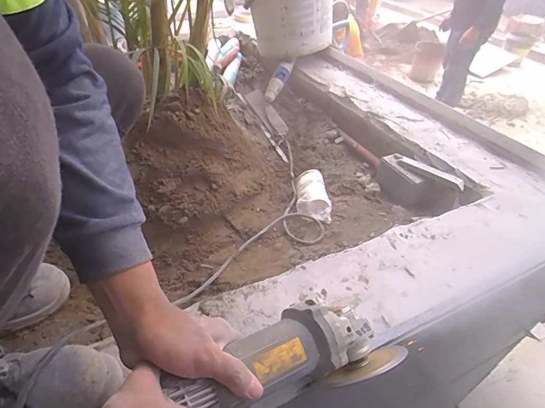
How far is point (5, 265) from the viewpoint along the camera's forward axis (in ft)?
0.429

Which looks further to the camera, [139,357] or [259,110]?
[259,110]

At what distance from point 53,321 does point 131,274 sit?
40.2 centimetres

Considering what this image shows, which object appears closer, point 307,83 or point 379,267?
point 379,267

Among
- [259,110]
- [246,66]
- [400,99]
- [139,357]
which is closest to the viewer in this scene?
[139,357]

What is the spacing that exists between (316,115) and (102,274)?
38.92 inches

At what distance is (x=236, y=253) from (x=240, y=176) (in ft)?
0.721

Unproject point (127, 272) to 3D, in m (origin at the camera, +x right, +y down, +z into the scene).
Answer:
(-0.125, 0.059, 0.304)

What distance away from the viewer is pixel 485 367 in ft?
4.039

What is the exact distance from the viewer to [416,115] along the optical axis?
105.0 centimetres

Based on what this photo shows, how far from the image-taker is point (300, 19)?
1190mm

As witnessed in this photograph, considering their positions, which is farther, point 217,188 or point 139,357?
point 217,188

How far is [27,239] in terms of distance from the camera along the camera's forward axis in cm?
13.3

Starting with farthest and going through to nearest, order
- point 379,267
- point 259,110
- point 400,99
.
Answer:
point 259,110 → point 400,99 → point 379,267

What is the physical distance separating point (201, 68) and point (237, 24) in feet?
3.174

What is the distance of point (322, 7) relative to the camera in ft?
3.914

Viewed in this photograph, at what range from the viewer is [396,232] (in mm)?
664

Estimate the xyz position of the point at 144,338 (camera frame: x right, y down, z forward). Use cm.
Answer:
(-10.4, 11.0, 29.2)

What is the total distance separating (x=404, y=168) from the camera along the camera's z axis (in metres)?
0.902

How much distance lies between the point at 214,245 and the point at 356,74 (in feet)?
2.734

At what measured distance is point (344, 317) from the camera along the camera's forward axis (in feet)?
1.302

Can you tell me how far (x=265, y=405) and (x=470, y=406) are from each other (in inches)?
63.37

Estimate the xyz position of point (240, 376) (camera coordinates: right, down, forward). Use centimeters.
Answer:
(-2.7, 14.5, 30.6)
